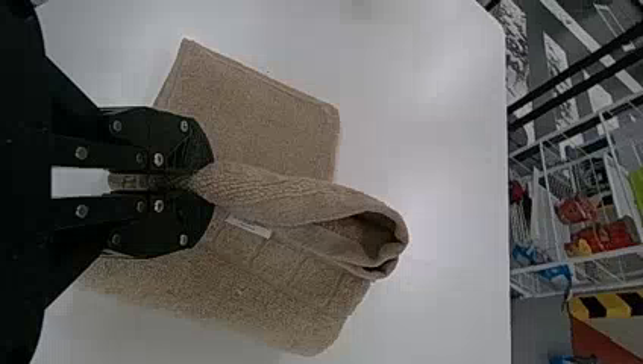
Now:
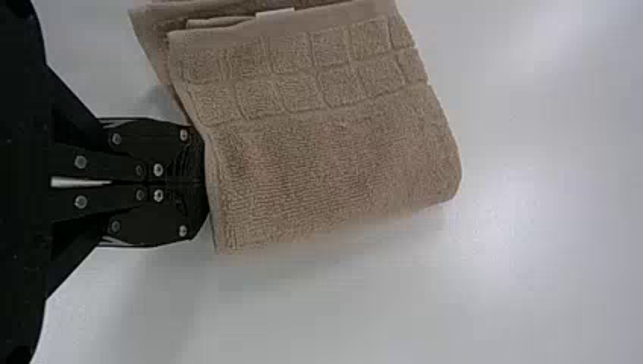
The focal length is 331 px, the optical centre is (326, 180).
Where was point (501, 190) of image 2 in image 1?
[408, 184]
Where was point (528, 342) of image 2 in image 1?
[433, 282]
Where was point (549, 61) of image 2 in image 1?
[434, 97]
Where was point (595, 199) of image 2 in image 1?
[469, 189]
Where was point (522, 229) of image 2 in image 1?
[424, 210]
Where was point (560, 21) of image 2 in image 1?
[439, 70]
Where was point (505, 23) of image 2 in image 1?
[403, 71]
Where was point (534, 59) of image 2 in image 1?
[424, 96]
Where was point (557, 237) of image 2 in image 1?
[446, 214]
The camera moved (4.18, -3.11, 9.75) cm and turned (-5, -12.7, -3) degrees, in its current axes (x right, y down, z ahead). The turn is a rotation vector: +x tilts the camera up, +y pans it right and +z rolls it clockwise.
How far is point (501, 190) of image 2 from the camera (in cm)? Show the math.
Same point in image 1: (408, 184)
Lens distortion: small
Corrected for the turn = (408, 184) rotated by (5, 12.7, 3) degrees = (493, 161)
Disparity in y = 161 - 190 = -29 px
Pixels from centre = 161 - 180 = -19 px
Depth = (focal length × move down - pixels from centre × move ahead) / disparity = (331 × (-3.11) - (-19) × 9.75) / (-29) = (-1029.41 - (-185.25)) / (-29) = -844.16 / (-29) = 29.1 cm
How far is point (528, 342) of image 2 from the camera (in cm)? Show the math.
Same point in image 1: (433, 282)
Lens distortion: small
Corrected for the turn = (433, 282) rotated by (5, 12.7, 3) degrees = (512, 267)
Disparity in y = 267 - 342 = -75 px
Pixels from centre = 267 - 180 = 87 px
Depth = (focal length × move down - pixels from centre × move ahead) / disparity = (331 × (-3.11) - 87 × 9.75) / (-75) = (-1029.41 - 848.25) / (-75) = -1877.66 / (-75) = 25.0 cm
